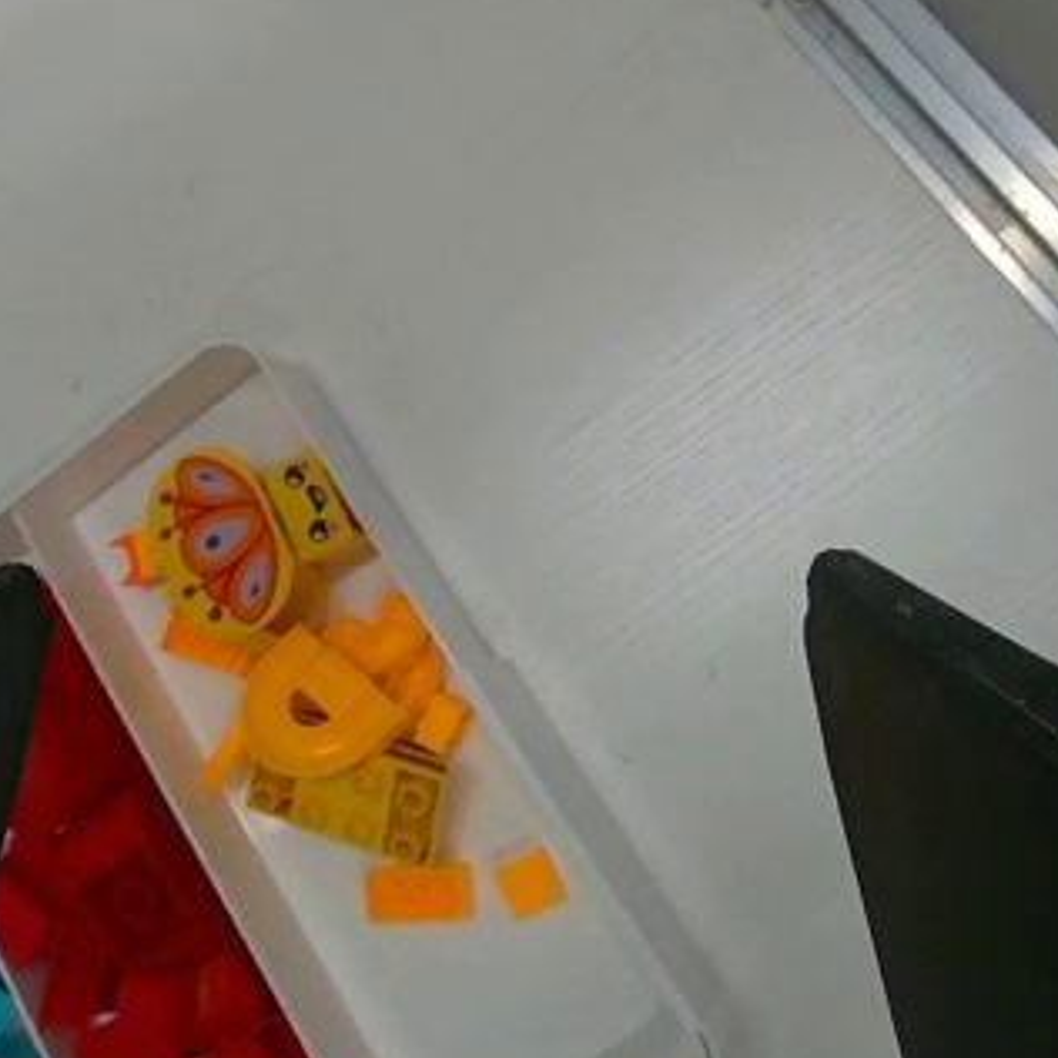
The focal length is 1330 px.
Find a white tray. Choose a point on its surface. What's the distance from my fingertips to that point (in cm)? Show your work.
Where the fingertips would meet: pixel (422, 586), depth ≈ 14.9 cm
White tray: pixel (497, 1056), depth ≈ 39.8 cm
Ahead = object depth − fingertip depth = 39.8 − 14.9 = 24.9 cm
Right of the fingertips ≈ 1.4 cm
Down from the fingertips ≈ 17.5 cm
Straight-line distance = √(ahead² + right² + down²) = √(24.9² + 1.4² + 17.5²) = 30.5 cm
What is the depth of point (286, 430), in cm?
44.4
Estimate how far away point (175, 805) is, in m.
0.406
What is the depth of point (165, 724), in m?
0.432
